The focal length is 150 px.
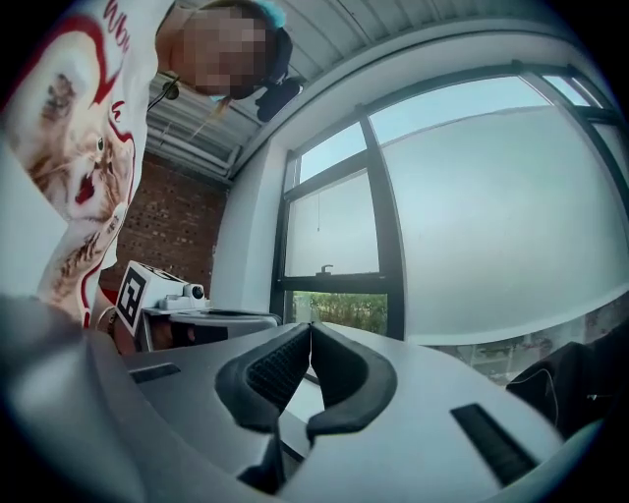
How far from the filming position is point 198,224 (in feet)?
5.548

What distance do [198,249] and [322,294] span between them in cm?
175.7

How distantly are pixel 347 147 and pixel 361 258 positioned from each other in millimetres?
965

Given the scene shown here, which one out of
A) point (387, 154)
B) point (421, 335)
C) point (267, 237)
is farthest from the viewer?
point (267, 237)

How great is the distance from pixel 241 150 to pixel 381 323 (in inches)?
101.45

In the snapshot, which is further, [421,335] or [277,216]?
[277,216]

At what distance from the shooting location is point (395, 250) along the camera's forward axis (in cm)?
66.4

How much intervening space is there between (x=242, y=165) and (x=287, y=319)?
2.153 m

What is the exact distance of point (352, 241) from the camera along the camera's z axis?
0.886 m

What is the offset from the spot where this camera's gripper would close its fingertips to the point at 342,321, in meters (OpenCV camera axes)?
(0.183, 0.400, 0.762)

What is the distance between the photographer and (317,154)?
135.3 cm

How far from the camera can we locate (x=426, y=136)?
2.272ft

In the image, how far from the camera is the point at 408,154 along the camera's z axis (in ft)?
2.515

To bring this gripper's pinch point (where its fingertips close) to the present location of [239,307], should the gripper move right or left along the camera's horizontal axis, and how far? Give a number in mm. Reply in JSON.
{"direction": "left", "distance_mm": 559}

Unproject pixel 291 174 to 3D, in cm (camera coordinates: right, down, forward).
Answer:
(-25.1, -81.8, 149.2)

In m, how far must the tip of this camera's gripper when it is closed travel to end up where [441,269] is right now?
0.767

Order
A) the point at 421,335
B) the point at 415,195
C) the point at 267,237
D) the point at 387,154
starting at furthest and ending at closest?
the point at 267,237 > the point at 387,154 > the point at 415,195 > the point at 421,335

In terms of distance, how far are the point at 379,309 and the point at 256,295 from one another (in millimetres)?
884

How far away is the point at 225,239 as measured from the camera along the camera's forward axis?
1.582 metres

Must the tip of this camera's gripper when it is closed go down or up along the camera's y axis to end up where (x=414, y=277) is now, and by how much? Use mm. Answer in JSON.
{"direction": "down", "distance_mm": 86}

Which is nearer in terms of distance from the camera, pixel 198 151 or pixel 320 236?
pixel 320 236

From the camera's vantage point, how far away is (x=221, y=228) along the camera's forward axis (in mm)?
1839

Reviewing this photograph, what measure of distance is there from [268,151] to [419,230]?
1.554m

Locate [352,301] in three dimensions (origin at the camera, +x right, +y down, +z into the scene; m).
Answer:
(0.230, 0.313, 0.860)

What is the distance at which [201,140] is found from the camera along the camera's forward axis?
1515 millimetres

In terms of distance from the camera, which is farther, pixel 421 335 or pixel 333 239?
pixel 333 239

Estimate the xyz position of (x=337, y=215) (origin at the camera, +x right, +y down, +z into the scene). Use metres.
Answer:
(0.160, -0.237, 1.004)
